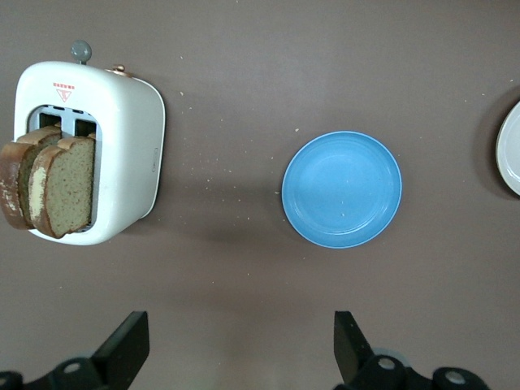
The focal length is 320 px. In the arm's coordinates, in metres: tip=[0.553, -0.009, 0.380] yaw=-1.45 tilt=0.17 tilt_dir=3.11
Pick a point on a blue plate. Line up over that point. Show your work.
Blue plate: pixel (342, 189)
Going straight down, the gripper lands at: (262, 177)
Gap right in the image ≈ 0.136 m
Gap up in the image ≈ -0.024 m
Image right, in the arm's axes = (cos(yaw), sin(yaw)) = (cos(-1.45), sin(-1.45)) = (0.121, -0.993)
Image up, in the arm's axes = (-sin(yaw), cos(yaw)) = (0.993, 0.121)
Move = gap right * image right + gap up * image up = 0.136 * (0.121, -0.993) + (-0.024) * (0.993, 0.121) = (-0.007, -0.138) m
Target = tip + move = (0.553, -0.009) + (-0.007, -0.138) = (0.546, -0.147) m
Distance to move = sqrt((-0.007)^2 + (-0.138)^2) = 0.138 m
Lined up to begin with (within 0.02 m)? 0.138 >= 0.02, so no
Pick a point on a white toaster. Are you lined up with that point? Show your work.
White toaster: pixel (122, 131)
Going straight down, the gripper lands at: (262, 177)
Gap right in the image ≈ -0.161 m
Gap up in the image ≈ 0.088 m
Image right, in the arm's axes = (cos(yaw), sin(yaw)) = (cos(-1.45), sin(-1.45)) = (0.121, -0.993)
Image up, in the arm's axes = (-sin(yaw), cos(yaw)) = (0.993, 0.121)
Move = gap right * image right + gap up * image up = -0.161 * (0.121, -0.993) + 0.088 * (0.993, 0.121) = (0.068, 0.171) m
Target = tip + move = (0.553, -0.009) + (0.068, 0.171) = (0.621, 0.162) m
Distance to move = sqrt(0.068^2 + 0.171^2) = 0.184 m
Lined up (within 0.02 m)? 0.184 >= 0.02, so no
